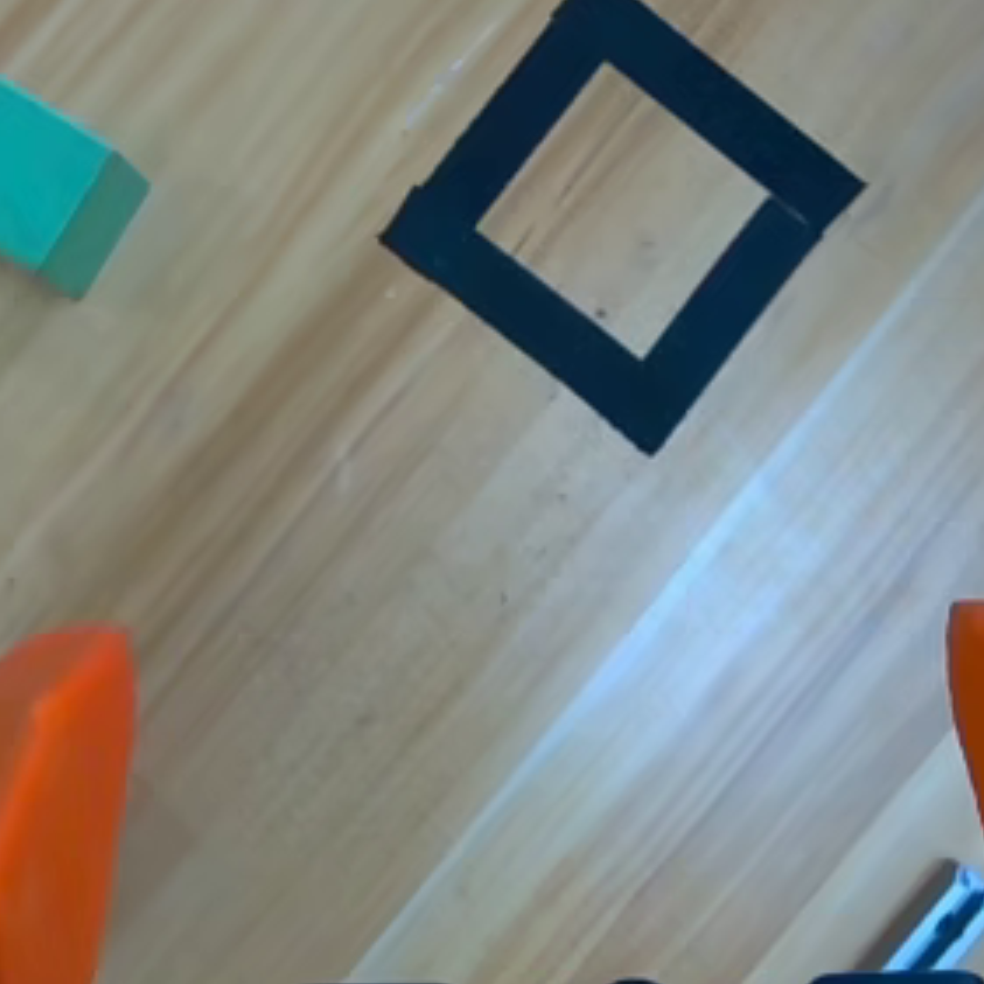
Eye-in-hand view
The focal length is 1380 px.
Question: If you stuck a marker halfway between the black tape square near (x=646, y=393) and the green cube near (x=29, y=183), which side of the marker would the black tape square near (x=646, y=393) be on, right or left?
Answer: right

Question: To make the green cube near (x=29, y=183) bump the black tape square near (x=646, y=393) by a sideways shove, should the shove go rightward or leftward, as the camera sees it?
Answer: rightward

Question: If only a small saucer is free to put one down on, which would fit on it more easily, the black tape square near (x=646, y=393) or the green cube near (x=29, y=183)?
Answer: the green cube

